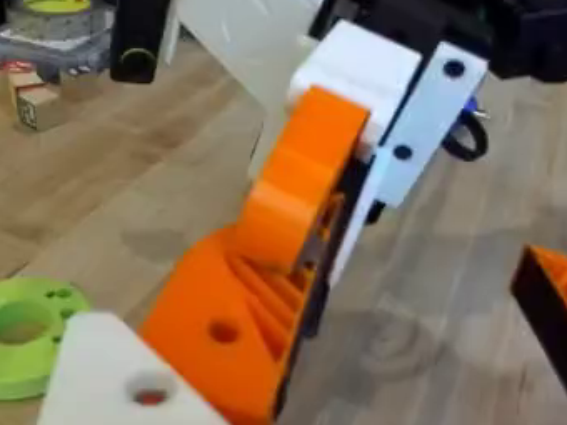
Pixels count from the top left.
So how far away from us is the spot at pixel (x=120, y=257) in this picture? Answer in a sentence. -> It's about 439 mm away.
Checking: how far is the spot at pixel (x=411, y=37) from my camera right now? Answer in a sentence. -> The spot at pixel (x=411, y=37) sits about 219 mm away.
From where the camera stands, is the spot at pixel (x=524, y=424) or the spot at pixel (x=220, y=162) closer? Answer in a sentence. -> It's the spot at pixel (x=524, y=424).
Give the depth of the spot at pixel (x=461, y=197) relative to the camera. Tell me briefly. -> About 569 mm.
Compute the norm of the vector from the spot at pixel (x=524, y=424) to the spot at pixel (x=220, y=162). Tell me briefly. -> Looks like 334 mm.
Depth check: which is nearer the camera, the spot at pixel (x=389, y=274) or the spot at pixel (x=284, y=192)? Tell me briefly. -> Should be the spot at pixel (x=284, y=192).
